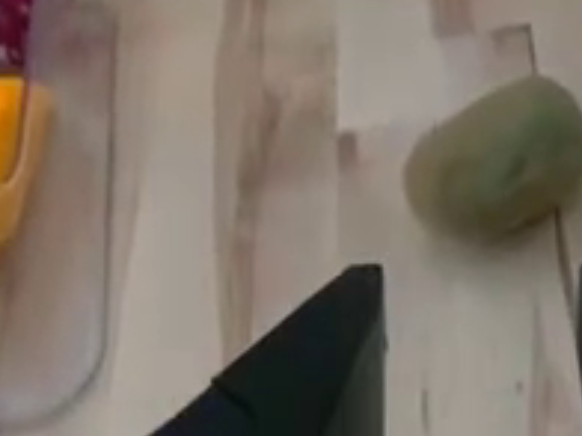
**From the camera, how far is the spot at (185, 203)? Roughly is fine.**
Roughly 416 millimeters

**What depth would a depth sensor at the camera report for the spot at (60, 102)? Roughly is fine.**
Roughly 466 millimeters

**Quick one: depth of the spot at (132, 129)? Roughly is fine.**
Roughly 448 millimeters

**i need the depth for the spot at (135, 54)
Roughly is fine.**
Roughly 474 millimeters

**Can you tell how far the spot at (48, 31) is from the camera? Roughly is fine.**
Roughly 436 millimeters

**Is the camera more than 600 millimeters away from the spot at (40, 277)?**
No

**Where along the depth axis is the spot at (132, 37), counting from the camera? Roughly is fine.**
Roughly 482 millimeters

